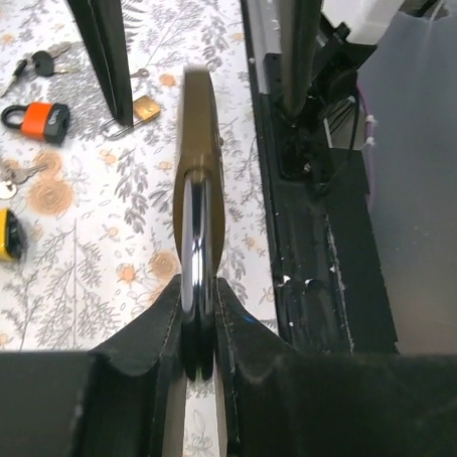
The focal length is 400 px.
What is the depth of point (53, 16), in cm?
51.4
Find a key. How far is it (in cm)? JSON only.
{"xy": [5, 190], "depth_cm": 41.0}
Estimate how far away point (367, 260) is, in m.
0.448
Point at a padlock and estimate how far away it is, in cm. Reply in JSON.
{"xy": [45, 120], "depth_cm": 42.5}
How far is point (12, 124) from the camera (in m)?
0.430
